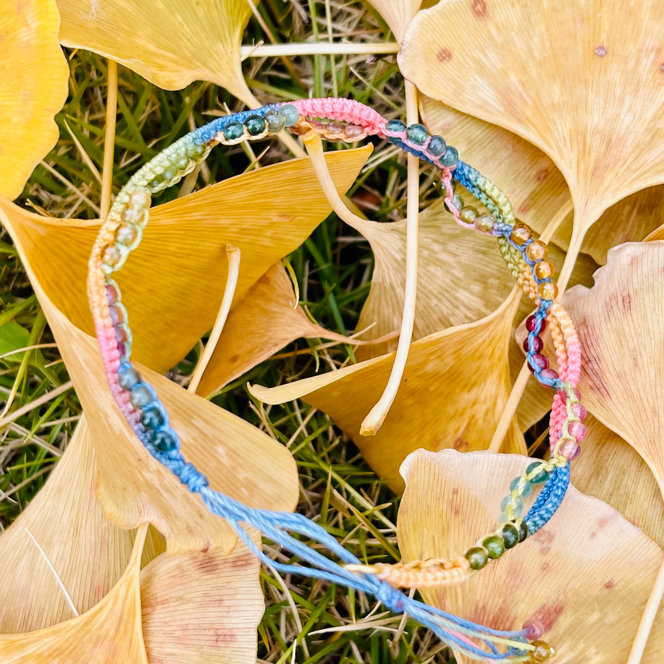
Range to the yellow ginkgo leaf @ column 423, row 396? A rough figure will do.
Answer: Somewhere near 14cm.
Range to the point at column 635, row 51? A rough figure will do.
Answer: Somewhere near 13cm.
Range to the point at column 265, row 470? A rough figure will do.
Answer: Somewhere near 13cm.
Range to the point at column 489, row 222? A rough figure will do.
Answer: Somewhere near 14cm.
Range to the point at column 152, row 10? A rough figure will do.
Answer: Somewhere near 13cm.
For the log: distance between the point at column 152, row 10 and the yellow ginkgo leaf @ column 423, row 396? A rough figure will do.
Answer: I get 6cm.
